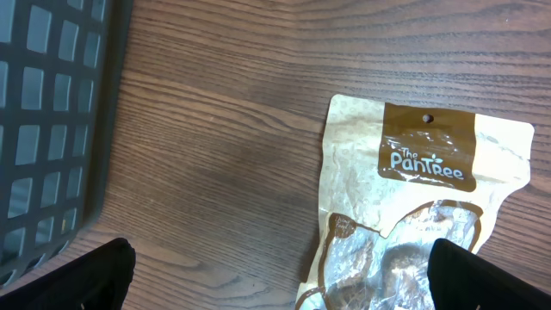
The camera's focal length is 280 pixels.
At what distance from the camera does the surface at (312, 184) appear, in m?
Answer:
0.248
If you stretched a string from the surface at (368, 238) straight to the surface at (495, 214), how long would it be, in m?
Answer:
0.100
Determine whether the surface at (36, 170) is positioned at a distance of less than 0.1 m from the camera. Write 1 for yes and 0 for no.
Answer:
0
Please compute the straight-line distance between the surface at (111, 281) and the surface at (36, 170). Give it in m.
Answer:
0.157
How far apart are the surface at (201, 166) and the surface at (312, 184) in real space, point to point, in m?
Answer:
0.106
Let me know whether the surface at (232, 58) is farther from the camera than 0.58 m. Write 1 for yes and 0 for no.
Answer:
0
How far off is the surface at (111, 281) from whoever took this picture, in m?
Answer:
0.085
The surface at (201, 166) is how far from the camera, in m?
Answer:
0.266
